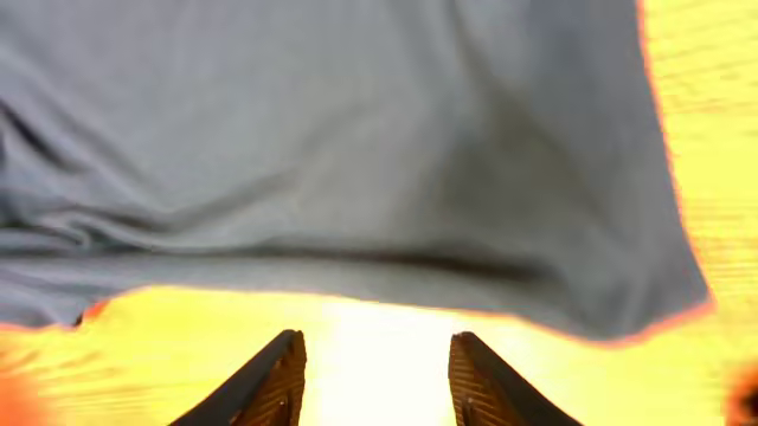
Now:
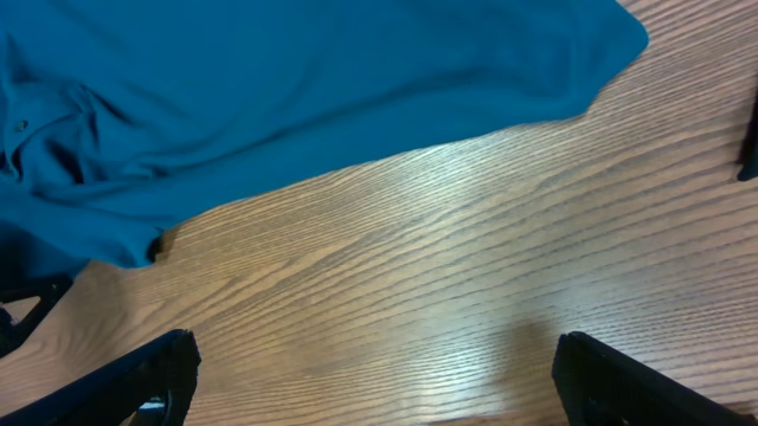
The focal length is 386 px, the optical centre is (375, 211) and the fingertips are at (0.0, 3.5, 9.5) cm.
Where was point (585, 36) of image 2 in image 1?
[646, 277]
